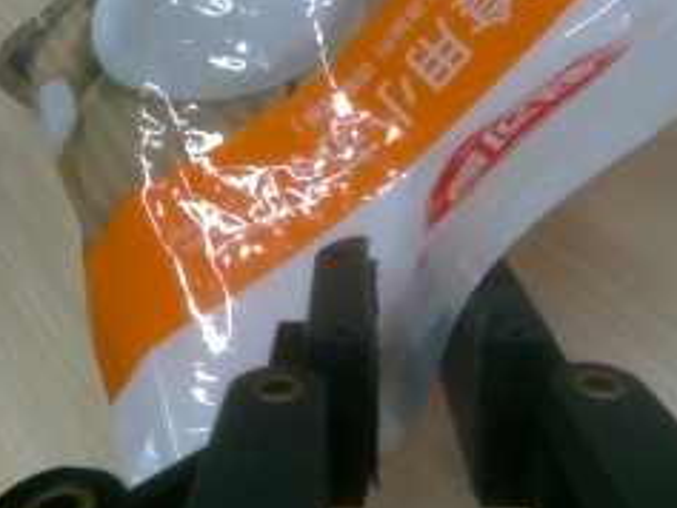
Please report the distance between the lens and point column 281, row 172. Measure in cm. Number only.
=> 14.2
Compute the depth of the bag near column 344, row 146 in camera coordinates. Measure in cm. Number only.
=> 13.8
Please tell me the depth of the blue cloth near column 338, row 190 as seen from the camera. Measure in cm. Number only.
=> Not in frame
